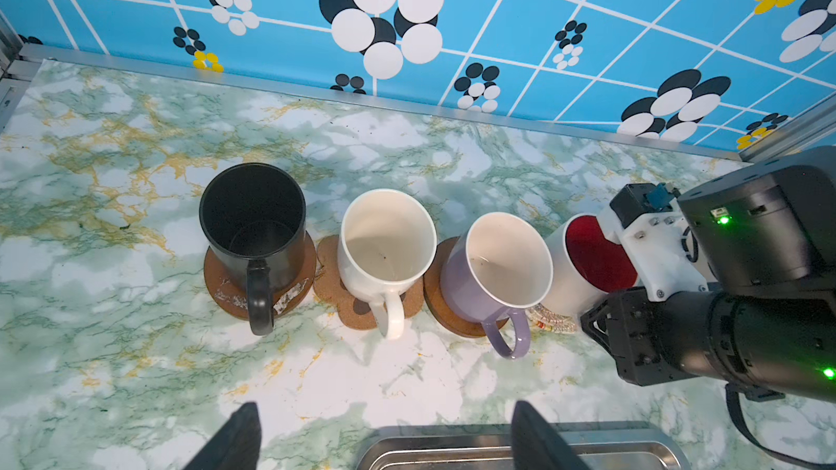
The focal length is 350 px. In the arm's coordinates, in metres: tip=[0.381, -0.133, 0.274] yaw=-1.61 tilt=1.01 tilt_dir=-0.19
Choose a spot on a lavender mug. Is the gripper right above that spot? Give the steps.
Lavender mug: at (499, 265)
Going straight down, the gripper lands at: (312, 431)
Gap right in the picture ≈ 0.186 m
Gap up in the picture ≈ 0.148 m
Picture right, in the arm's axes = (cos(yaw), sin(yaw)) = (cos(-1.61), sin(-1.61)) = (-0.039, -0.999)
Picture up, in the arm's axes = (-sin(yaw), cos(yaw)) = (0.999, -0.039)
Move = gap right × picture right + gap up × picture up = 0.186 × (-0.039, -0.999) + 0.148 × (0.999, -0.039) = (0.141, -0.192) m
New position = tip + move = (0.381, -0.133) + (0.141, -0.192) = (0.522, -0.325) m
Length of the move = √(0.141² + (-0.192)²) = 0.238 m
Lined up (within 0.02 m)? 0.238 ≥ 0.02, so no
